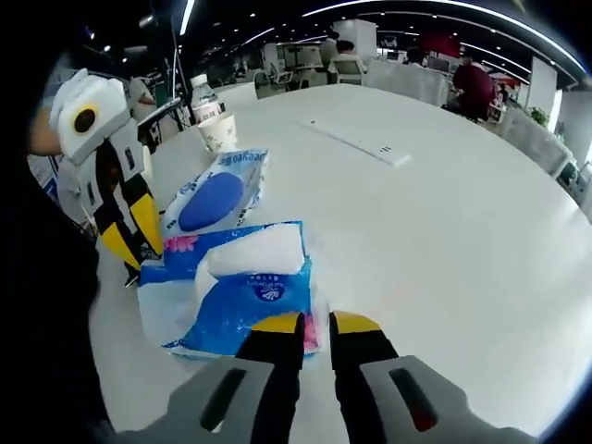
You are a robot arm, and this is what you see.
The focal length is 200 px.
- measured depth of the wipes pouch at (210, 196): 23.4 cm
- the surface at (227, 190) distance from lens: 24.1 cm
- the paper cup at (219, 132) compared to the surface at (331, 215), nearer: the surface at (331, 215)
